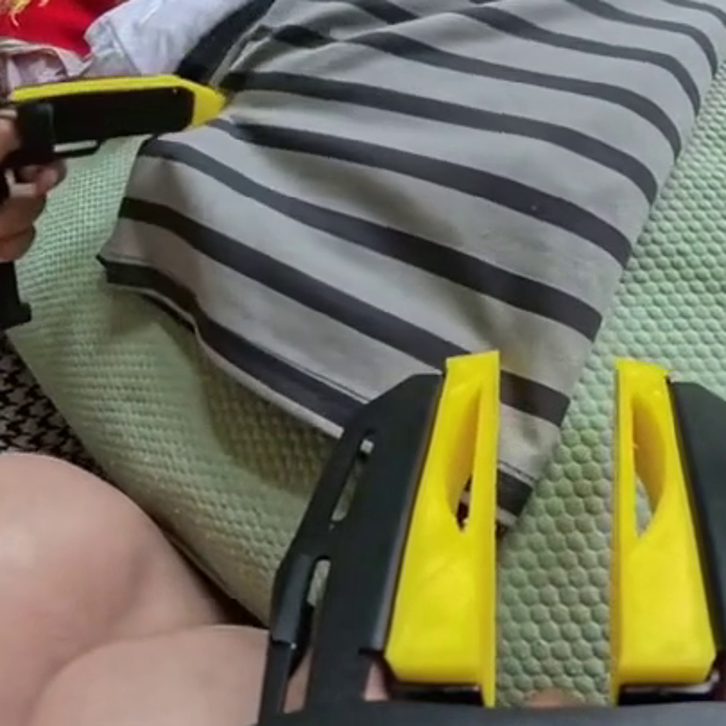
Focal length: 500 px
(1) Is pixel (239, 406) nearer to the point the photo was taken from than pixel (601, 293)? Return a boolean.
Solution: False
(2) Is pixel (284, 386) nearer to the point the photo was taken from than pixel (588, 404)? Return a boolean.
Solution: False
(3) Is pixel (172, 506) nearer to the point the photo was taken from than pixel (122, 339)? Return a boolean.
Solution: True
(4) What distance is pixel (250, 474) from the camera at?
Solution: The estimated depth of pixel (250, 474) from the camera is 21 cm.
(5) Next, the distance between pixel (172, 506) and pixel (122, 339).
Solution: In the real scene, pixel (172, 506) and pixel (122, 339) are separated by 10 cm, point to point.
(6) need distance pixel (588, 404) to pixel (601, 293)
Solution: Straight-line distance, pixel (588, 404) to pixel (601, 293): 4 cm.
